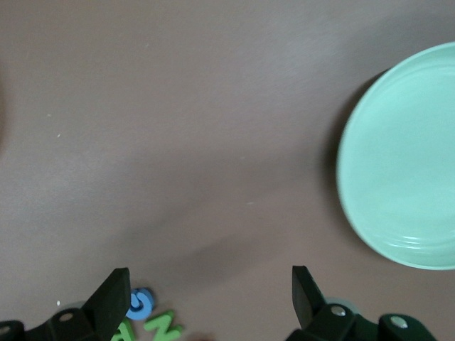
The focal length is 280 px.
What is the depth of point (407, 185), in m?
0.261
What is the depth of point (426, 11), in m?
0.239
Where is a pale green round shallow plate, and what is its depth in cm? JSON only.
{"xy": [395, 163], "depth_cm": 25.8}
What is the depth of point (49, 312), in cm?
29.4
